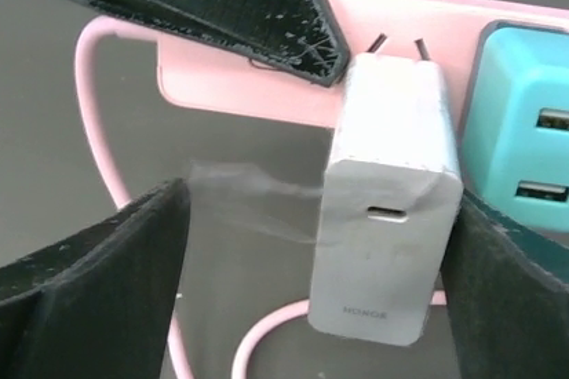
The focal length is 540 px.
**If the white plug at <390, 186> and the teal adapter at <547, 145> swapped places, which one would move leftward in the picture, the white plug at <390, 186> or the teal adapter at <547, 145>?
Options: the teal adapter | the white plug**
the teal adapter

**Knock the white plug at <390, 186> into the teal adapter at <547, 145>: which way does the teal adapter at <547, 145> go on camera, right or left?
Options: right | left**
right

